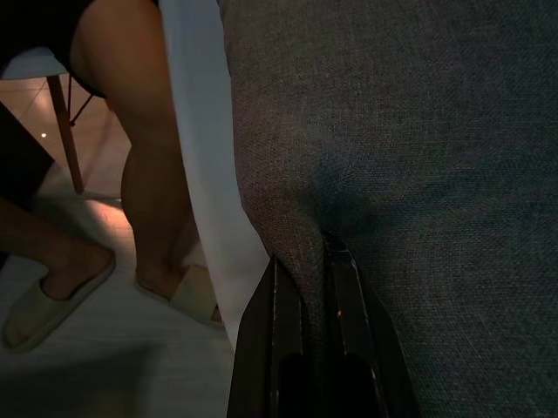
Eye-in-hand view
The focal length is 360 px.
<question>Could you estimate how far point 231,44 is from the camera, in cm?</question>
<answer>14.1 cm from the camera.</answer>
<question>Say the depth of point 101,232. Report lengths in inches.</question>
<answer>Roughly 35.1 in from the viewpoint.</answer>
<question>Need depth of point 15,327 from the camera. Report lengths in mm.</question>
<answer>Looks like 744 mm.</answer>
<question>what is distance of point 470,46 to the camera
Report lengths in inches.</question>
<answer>4.5 in or so.</answer>
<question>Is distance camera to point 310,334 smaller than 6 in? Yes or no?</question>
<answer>yes</answer>
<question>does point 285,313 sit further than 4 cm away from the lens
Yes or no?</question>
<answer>yes</answer>
